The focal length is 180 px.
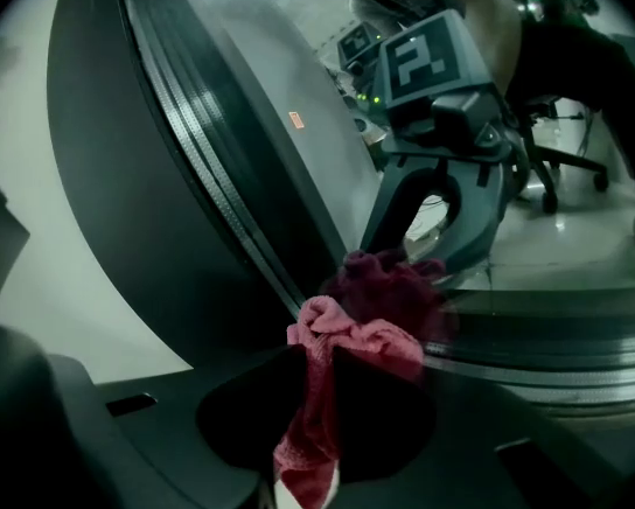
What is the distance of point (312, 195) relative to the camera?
21.2cm

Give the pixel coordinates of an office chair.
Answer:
(559, 162)

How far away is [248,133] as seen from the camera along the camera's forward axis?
0.15 m

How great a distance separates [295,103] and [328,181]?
129mm

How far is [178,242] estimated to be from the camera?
120mm

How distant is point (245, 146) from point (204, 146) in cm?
4.0

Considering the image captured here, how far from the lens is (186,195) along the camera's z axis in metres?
0.12

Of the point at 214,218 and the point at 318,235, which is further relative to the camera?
the point at 318,235

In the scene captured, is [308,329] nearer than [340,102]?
Yes

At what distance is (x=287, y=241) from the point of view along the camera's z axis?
0.18 m

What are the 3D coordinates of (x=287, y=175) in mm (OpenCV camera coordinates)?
(-33, -86, 184)

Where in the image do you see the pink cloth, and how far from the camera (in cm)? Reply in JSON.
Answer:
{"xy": [341, 334], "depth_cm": 9.9}

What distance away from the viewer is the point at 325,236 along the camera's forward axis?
22.0cm

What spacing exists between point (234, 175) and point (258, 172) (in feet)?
0.09

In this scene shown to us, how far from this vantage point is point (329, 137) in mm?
272

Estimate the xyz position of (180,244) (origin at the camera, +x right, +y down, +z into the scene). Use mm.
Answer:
(-109, -9, 121)

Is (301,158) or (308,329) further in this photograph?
(301,158)

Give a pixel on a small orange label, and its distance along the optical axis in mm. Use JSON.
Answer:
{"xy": [298, 118], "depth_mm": 213}

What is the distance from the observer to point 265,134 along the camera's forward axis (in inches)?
6.53

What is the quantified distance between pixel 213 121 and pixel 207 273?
0.450ft
